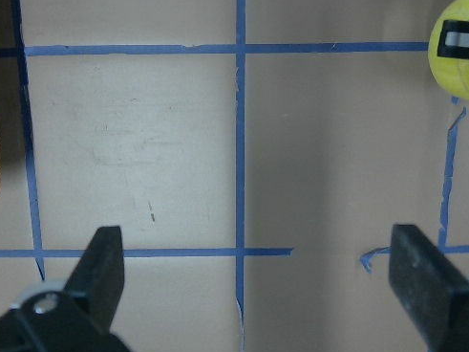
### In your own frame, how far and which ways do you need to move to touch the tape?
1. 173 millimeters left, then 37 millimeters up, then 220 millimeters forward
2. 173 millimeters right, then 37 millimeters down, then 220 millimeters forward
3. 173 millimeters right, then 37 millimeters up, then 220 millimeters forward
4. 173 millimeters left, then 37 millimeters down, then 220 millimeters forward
3.

